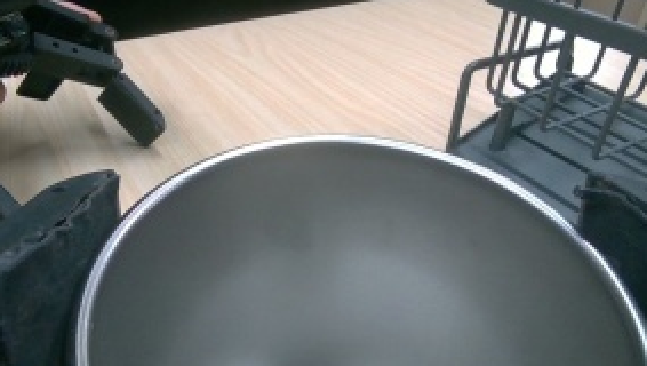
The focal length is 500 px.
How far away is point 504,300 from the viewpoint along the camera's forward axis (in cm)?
9.4

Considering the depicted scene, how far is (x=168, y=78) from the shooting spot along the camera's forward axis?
1.188ft

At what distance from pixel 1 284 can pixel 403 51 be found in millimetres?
409

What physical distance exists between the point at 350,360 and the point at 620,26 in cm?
16.7

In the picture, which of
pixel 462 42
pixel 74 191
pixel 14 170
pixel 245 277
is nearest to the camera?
pixel 74 191

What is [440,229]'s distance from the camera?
0.323 feet

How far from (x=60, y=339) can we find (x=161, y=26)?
98.1 cm

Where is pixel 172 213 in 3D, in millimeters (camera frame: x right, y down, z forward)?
(-26, 5, 83)

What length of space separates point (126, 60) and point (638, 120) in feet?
1.154

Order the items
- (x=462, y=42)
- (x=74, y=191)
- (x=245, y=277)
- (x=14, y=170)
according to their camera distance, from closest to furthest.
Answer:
(x=74, y=191)
(x=245, y=277)
(x=14, y=170)
(x=462, y=42)

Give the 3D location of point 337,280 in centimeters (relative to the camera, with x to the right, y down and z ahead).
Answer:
(0.3, 2.0, 10.7)

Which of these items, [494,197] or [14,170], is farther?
[14,170]

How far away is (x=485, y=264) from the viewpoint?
9.5 cm

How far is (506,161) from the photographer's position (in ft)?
0.885

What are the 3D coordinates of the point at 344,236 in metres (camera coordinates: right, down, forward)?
(0.004, 0.011, 0.104)

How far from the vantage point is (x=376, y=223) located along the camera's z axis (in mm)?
102

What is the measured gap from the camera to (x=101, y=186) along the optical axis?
0.079 metres

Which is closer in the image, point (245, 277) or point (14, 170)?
point (245, 277)

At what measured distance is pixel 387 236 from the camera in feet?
0.336

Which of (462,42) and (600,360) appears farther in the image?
(462,42)

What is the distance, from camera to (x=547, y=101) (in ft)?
0.917
